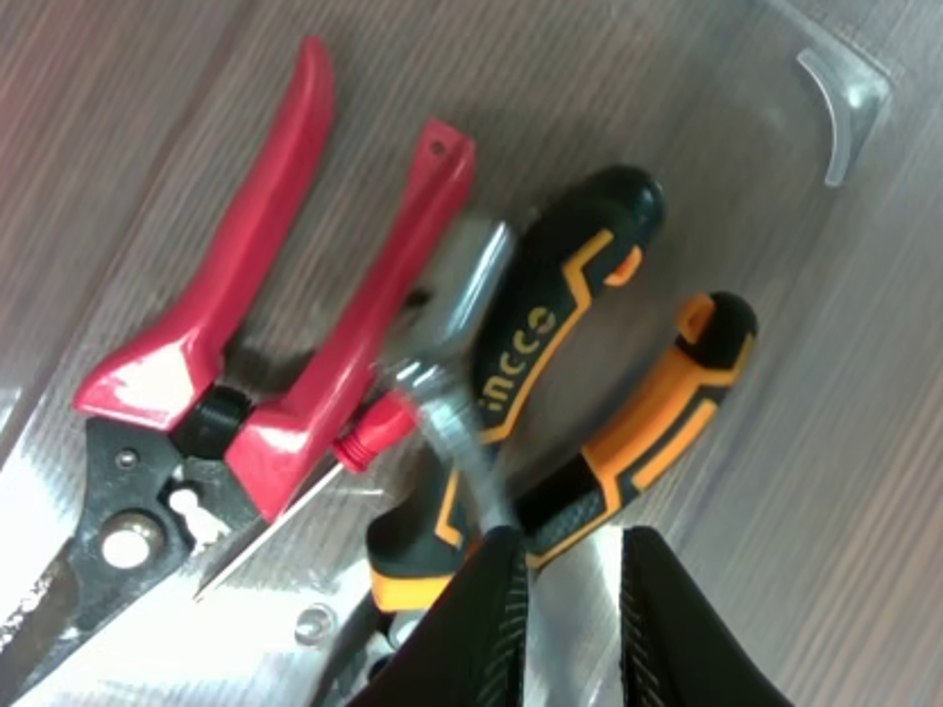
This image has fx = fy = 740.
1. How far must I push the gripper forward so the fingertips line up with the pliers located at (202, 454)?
Estimated 0.060 m.
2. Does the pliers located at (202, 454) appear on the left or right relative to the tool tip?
Should be left.
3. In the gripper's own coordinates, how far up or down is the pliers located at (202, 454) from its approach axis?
You'd move 0.030 m down.
